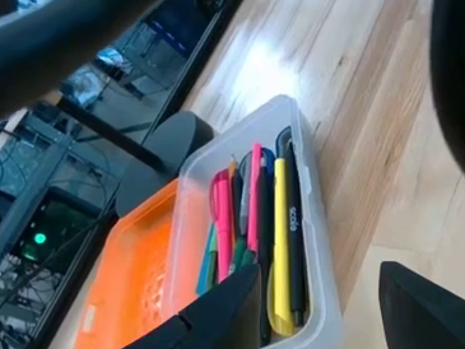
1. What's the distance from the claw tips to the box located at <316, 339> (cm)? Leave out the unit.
11.5
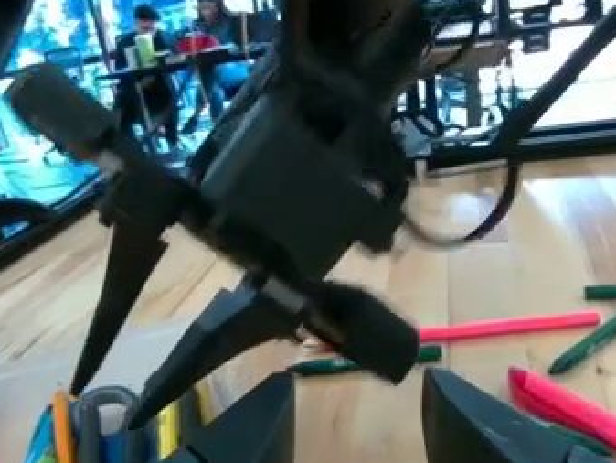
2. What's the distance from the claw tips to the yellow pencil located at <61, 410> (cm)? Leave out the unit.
24.3
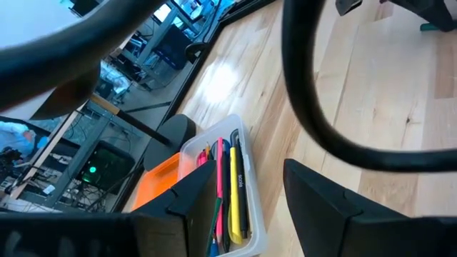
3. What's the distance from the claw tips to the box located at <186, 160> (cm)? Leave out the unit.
32.0
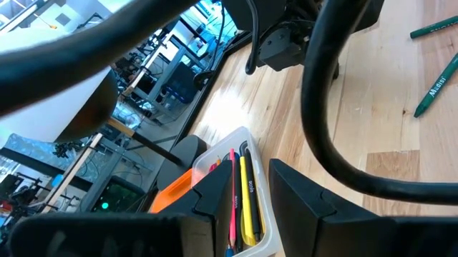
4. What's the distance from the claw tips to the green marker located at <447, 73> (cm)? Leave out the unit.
26.3
